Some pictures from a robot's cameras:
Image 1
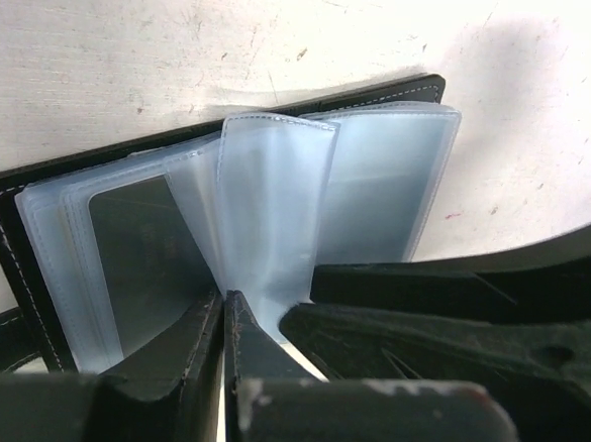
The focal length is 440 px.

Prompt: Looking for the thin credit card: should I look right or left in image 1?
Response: left

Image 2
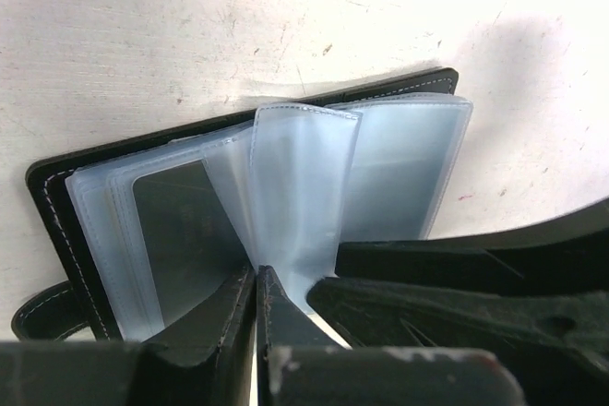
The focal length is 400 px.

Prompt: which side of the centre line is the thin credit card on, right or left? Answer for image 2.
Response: left

